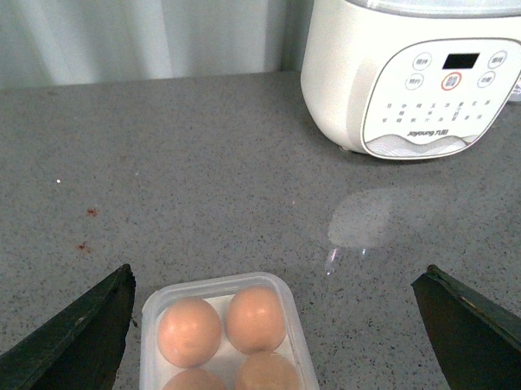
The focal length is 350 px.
Give me the in-plane correction for aiming the gripper at the smooth brown egg seen at (189, 329). [inches] -> left 1.6 in, then down 3.8 in
how far to strafe and how far to raise or lower to aim at the white kitchen appliance seen at (410, 74)
[inches] -> right 5.7 in, then up 0.6 in
How far past the fingertips, in the pointing direction, is the smooth brown egg seen at (189, 329), in inches? -> 2.5 in
What forward distance along the approach axis separates the fingertips from the white kitchen appliance seen at (410, 74), in inches? -> 10.1 in
